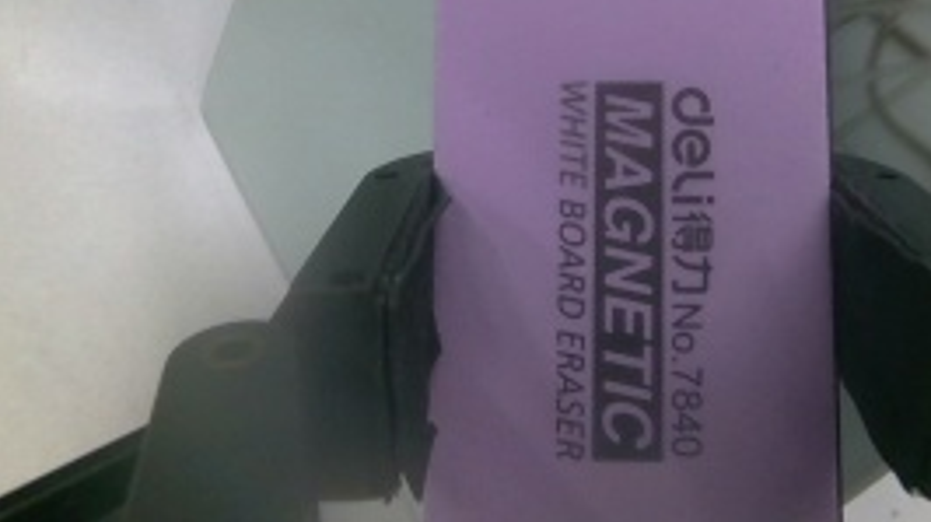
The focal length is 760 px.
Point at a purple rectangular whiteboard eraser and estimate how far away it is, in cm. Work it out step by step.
Location: (635, 383)
Edge pixels: (446, 211), (827, 211)
Span in the image = 827 - 446 = 381 px
Actual span ≈ 4.2 cm
Distance = focal length · actual span / span in the image = 760 · 4.2 / 381 = 8.4 cm
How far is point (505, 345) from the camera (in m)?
0.085
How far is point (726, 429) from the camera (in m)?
0.081
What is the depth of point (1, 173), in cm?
23.5
